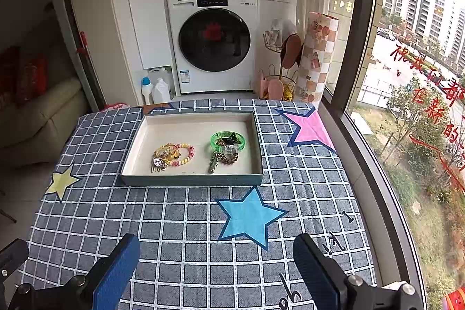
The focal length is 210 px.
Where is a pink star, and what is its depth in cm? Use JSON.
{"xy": [310, 130], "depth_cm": 51.9}
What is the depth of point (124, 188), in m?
0.431
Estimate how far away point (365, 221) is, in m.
0.932
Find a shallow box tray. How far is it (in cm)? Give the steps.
Pixel: (195, 127)
Opposite edges: (128, 149), (259, 148)
Apparent size = sqrt((259 - 128)^2 + (149 - 148)^2) = 131 px
Physical size: about 30.2 cm
Depth = focal length * physical size / apparent size = 210 * 30.2 / 131 = 48.4 cm
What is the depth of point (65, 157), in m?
0.504
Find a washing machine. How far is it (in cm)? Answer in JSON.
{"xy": [214, 22], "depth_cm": 112.7}
